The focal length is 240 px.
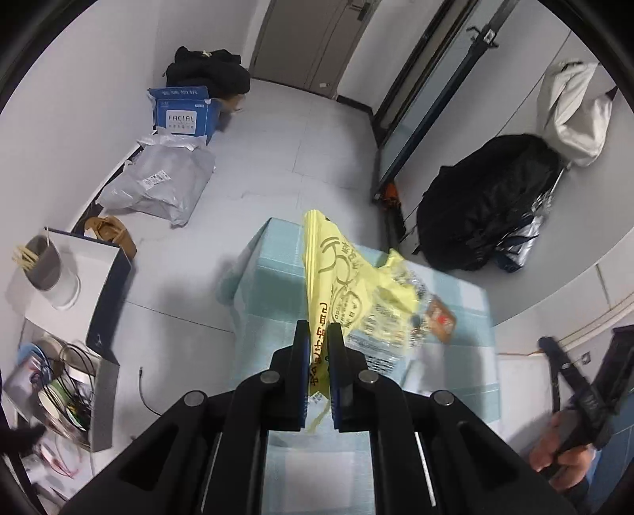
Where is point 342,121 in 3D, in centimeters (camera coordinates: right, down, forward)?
(20.9, -115.6, 163.6)

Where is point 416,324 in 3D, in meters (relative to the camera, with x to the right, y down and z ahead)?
(0.138, 0.075, 0.311)

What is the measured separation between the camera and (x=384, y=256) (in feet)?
1.168

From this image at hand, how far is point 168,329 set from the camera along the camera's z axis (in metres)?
0.567

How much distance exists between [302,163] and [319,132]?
453mm

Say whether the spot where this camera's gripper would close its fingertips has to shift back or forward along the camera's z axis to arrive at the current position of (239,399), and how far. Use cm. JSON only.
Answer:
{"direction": "back", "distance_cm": 6.9}

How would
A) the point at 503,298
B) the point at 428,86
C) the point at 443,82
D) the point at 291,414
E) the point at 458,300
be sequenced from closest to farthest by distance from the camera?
1. the point at 291,414
2. the point at 458,300
3. the point at 503,298
4. the point at 443,82
5. the point at 428,86

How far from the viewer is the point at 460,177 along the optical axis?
55.4 cm

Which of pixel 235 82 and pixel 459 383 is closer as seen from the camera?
pixel 459 383

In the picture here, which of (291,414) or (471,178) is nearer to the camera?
(291,414)

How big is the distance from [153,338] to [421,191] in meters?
1.119

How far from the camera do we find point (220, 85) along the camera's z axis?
727 mm

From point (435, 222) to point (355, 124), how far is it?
1485mm

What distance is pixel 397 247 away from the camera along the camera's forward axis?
3.308 feet

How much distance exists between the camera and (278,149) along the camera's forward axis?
1.139 metres

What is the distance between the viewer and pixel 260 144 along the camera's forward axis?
3.672 feet

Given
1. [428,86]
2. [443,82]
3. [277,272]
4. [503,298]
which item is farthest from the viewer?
[428,86]

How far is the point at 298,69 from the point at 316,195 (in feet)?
5.301

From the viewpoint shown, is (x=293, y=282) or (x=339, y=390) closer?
(x=339, y=390)

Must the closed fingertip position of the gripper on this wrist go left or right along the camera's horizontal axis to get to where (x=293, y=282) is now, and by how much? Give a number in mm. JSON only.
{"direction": "left", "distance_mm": 27}

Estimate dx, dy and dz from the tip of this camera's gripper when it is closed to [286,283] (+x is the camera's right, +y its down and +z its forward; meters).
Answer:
(-0.034, -0.019, 0.154)

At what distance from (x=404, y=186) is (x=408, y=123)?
0.406 meters

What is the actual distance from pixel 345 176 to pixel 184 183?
0.809 metres

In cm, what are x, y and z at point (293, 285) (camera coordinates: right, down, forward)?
(-2.7, 1.8, 28.6)

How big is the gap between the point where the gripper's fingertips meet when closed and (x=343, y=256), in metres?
0.045

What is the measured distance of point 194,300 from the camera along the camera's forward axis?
637mm

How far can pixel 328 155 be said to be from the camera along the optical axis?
126.2 cm
